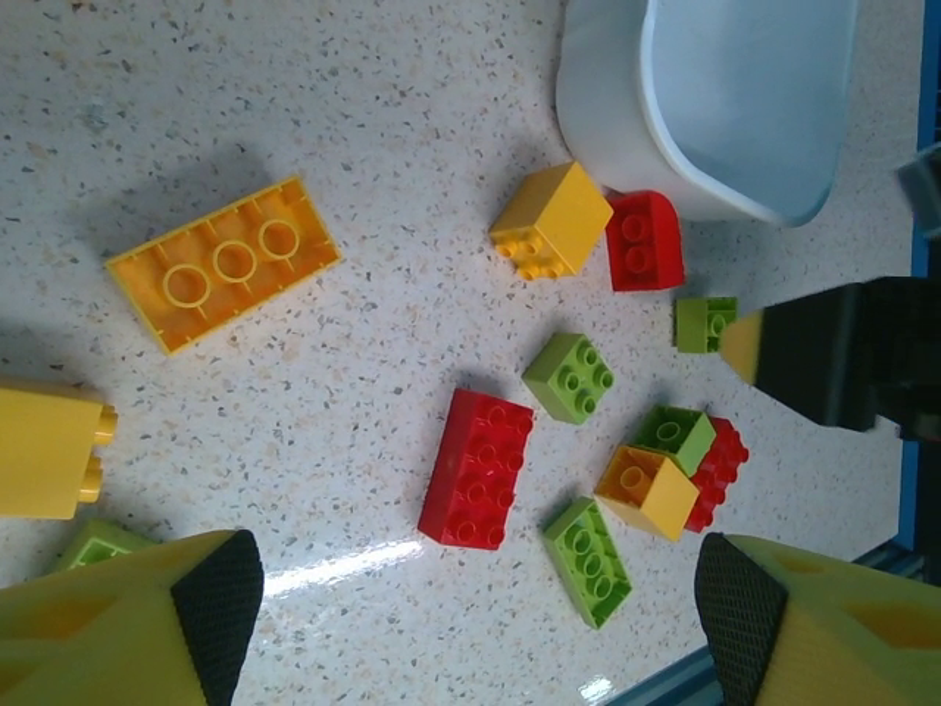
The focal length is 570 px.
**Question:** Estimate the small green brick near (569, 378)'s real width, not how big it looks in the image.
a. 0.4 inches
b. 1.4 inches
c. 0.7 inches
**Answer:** b

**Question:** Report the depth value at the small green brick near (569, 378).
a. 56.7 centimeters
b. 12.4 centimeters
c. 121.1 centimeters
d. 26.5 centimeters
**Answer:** d

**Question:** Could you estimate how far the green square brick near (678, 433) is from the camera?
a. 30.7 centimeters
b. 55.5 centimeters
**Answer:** a

